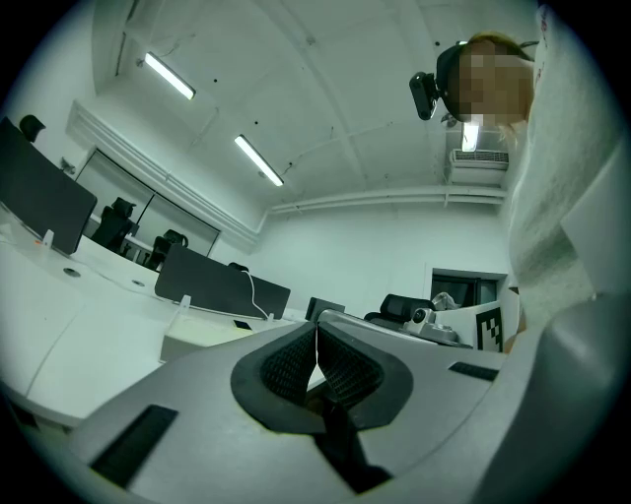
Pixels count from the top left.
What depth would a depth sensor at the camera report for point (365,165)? about 2.47 meters
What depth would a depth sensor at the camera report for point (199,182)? about 2.52 meters
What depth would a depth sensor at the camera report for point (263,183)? about 3.45 meters
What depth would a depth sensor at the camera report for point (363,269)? about 2.31 meters
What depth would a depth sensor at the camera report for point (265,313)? about 0.89 meters
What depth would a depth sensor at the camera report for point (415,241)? about 2.07 meters
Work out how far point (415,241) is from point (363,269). about 0.94 meters
